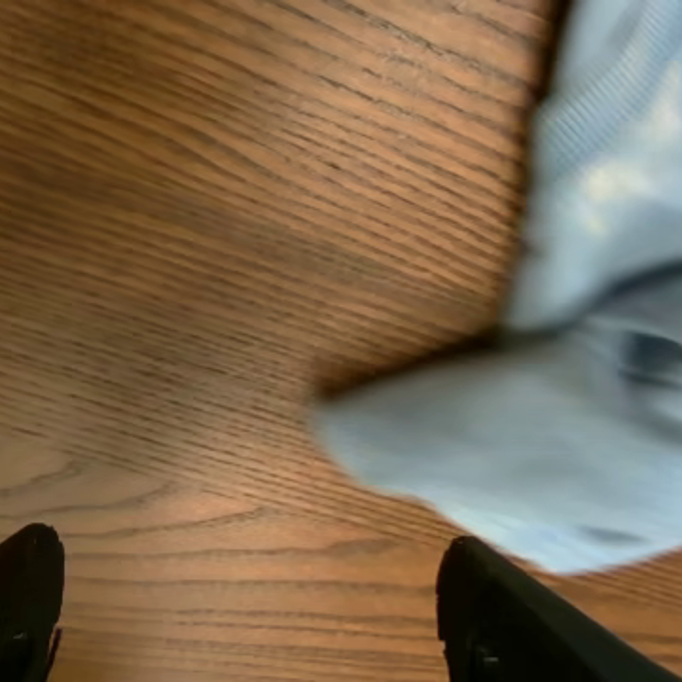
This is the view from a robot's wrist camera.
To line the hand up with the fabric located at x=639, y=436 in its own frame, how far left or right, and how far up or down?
Move the gripper 13.0 cm to the right and 4.7 cm down.

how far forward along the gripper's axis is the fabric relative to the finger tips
10.1 cm.

